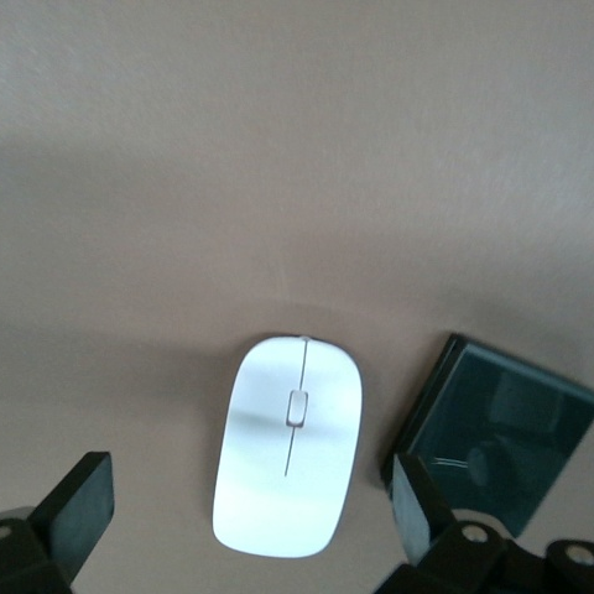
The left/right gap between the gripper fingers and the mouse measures 1.5cm right.
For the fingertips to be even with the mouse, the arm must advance 3.0cm.
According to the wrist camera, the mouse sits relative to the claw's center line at 1.6cm up.
